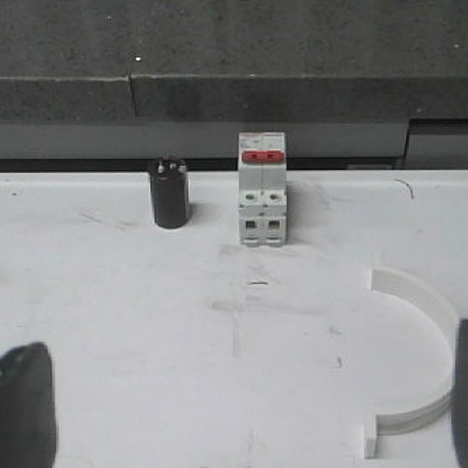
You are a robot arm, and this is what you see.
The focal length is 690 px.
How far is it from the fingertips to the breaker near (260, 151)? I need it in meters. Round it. The gap is 0.39 m.
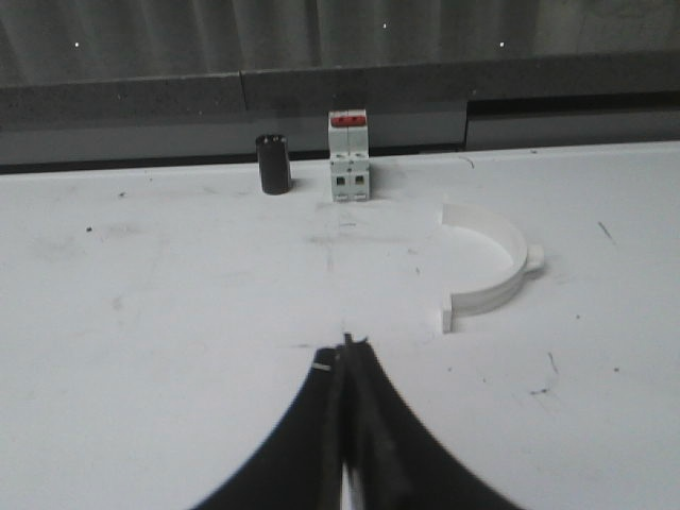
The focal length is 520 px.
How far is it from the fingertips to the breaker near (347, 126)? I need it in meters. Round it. The gap is 0.38 m.
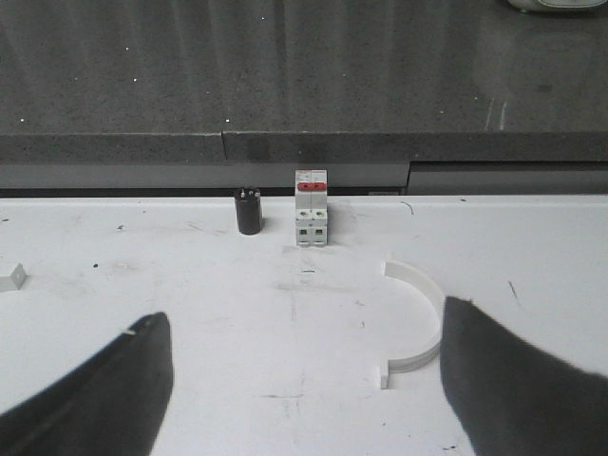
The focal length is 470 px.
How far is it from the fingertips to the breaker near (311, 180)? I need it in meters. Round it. The gap is 0.40 m.
